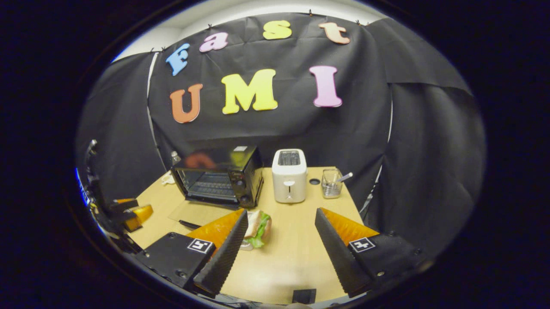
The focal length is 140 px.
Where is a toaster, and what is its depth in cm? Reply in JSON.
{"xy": [289, 168], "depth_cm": 46.3}
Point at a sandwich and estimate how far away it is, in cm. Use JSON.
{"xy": [258, 228], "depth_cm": 29.8}
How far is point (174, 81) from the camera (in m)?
0.72
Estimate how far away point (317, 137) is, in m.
0.78
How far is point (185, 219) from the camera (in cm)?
41.3
